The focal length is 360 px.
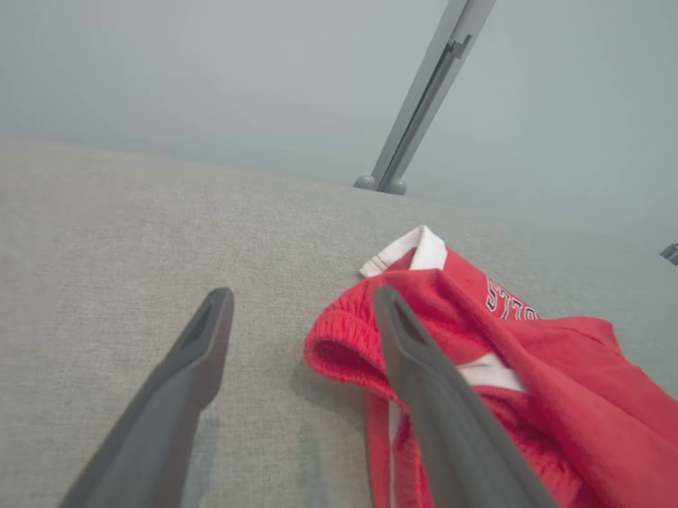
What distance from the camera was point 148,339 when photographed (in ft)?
0.582

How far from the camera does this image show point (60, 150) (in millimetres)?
286

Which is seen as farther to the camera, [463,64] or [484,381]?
[463,64]

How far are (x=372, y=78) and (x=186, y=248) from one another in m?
0.479

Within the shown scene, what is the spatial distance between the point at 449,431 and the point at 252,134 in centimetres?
60.9

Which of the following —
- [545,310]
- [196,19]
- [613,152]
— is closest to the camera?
[545,310]

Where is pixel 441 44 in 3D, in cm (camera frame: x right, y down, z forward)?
(16.2, -33.2, 58.8)

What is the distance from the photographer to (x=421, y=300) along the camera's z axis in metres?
0.166

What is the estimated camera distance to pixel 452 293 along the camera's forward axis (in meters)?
0.165

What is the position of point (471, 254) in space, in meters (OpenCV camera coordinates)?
(0.128, 0.000, 0.354)

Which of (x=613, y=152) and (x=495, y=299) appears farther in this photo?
(x=613, y=152)

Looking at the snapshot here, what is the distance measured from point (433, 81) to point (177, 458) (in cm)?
68.7

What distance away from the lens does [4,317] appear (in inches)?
6.29

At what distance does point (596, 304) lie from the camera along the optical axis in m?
0.365

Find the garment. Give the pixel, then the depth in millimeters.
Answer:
[571,402], 151 millimeters

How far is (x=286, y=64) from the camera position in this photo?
1.781 ft

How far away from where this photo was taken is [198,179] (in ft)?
1.039

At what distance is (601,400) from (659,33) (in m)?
0.797
